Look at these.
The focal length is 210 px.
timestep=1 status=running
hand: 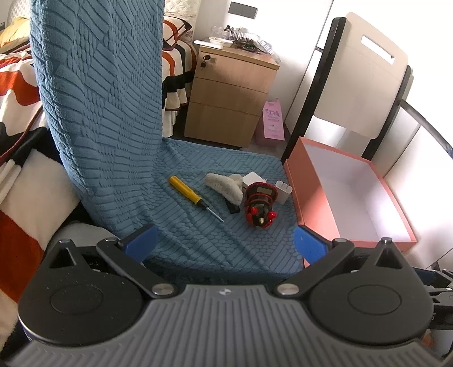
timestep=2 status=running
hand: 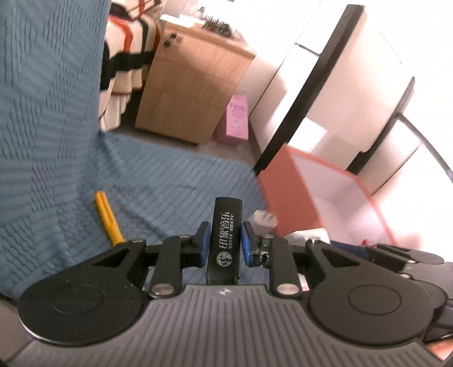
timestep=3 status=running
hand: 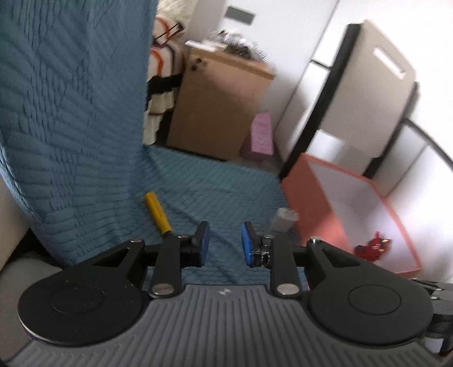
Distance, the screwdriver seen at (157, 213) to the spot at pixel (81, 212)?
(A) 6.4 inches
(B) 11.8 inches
(A)
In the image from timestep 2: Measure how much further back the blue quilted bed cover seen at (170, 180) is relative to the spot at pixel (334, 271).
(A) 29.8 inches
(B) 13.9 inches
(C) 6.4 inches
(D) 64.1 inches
(B)
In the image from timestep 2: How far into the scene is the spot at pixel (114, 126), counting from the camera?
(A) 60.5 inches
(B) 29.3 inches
(B)
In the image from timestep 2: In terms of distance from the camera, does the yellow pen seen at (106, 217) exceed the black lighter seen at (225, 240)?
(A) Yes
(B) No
(A)
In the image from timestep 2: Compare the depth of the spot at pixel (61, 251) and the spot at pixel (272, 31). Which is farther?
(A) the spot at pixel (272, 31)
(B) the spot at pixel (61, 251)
(A)
